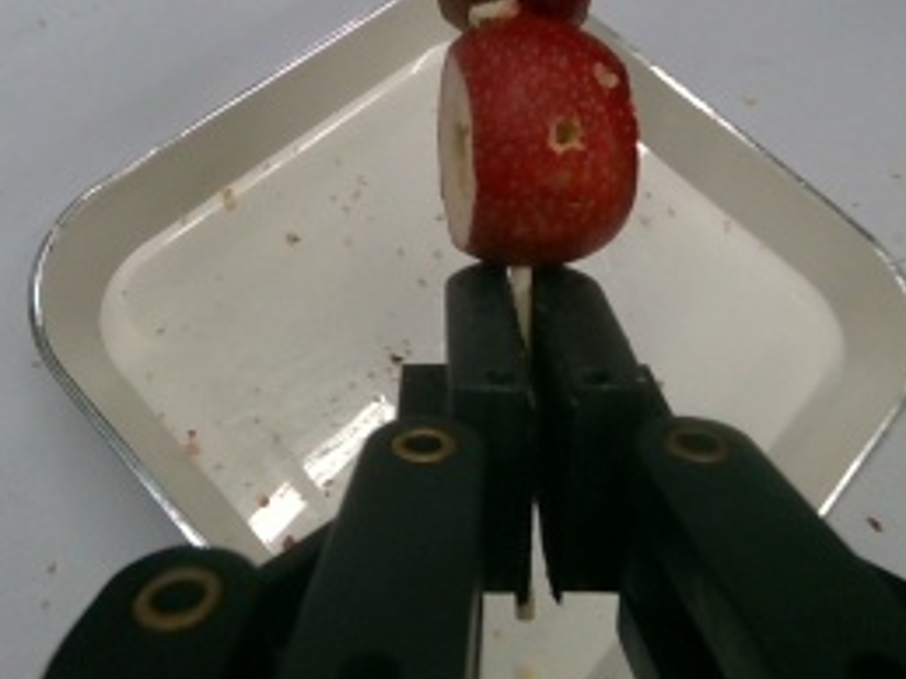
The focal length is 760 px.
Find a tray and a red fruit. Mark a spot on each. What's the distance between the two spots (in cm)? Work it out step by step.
Tray: pixel (243, 267), depth ≈ 17.2 cm
Red fruit: pixel (536, 124), depth ≈ 8.6 cm
Offset in the image plane ≈ 5.7 cm
Depth offset = 17.2 - 8.6 = 8.6 cm
Total distance = √(offset in the image plane² + depth offset²) = √(5.7² + 8.6²) = 10.3 cm
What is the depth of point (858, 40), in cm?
23.2
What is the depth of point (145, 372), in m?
0.16
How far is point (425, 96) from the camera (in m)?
0.20
